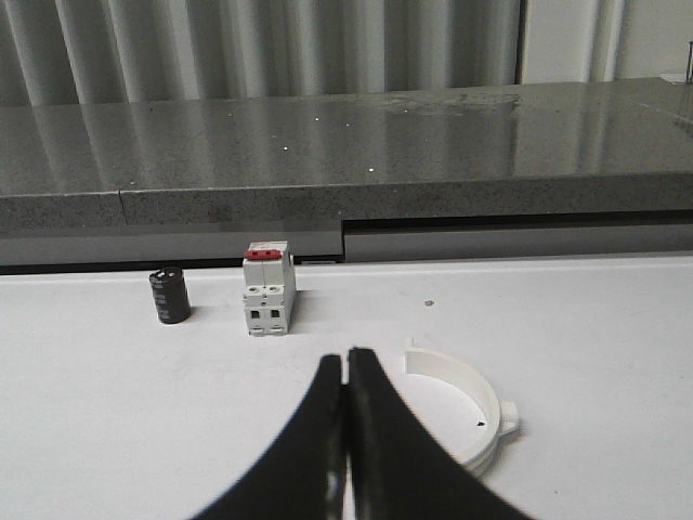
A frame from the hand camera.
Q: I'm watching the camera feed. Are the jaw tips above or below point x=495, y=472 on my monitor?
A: above
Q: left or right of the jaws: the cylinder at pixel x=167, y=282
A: left
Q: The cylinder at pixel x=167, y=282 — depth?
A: 48.4 centimeters
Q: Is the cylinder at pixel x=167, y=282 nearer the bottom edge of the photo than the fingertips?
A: no
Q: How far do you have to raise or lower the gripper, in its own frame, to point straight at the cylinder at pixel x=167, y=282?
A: down by 12.8 centimeters
